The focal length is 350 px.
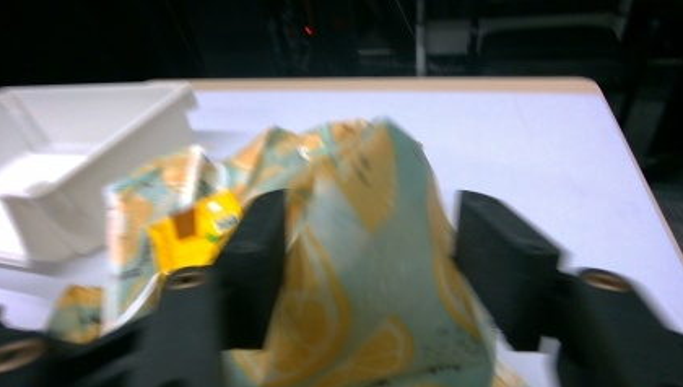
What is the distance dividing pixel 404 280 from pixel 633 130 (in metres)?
1.254

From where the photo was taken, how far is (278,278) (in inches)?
3.30

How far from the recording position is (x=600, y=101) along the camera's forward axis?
1.260 ft

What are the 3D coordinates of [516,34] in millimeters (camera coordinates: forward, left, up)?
(1121, -558, 506)

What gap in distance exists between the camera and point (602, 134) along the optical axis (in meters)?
0.338

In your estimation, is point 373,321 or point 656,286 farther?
point 656,286

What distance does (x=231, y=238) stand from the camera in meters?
0.075

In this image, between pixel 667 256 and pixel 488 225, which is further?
pixel 667 256

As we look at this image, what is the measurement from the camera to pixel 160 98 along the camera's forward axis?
1.284 feet

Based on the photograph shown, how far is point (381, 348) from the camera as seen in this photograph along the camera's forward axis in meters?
0.091

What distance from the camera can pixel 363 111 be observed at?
43.8cm

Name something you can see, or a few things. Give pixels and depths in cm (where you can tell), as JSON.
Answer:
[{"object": "bag fabric", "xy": [363, 243], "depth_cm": 9.0}, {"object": "yellow carton", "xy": [197, 231]}]

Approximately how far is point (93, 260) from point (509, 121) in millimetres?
422

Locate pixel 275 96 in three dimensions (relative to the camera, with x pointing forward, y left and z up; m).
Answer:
(0.510, 0.095, 0.140)

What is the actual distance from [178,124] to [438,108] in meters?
0.291

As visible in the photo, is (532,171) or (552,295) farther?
(532,171)

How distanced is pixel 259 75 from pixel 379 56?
0.692 m

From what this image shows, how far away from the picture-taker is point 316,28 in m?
1.923
